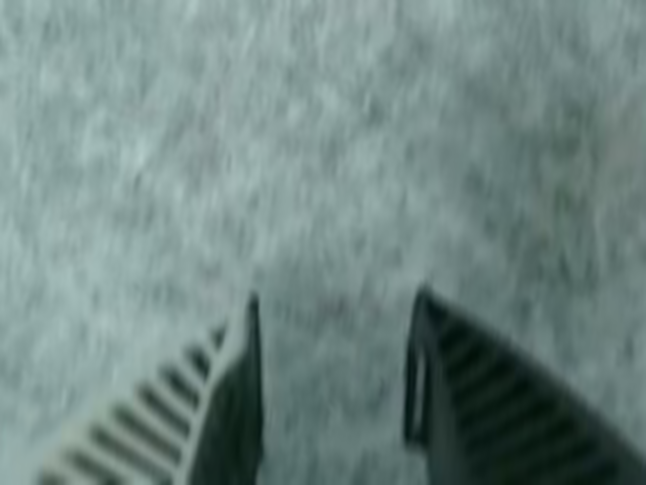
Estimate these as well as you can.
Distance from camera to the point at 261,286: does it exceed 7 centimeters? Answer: yes
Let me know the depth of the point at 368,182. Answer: 14.7 centimeters
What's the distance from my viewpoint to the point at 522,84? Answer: 15.0 centimeters
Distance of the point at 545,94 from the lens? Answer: 15.1 centimeters
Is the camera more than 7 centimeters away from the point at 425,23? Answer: yes
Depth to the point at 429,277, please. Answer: 14.8 centimeters
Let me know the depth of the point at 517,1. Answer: 15.0 centimeters
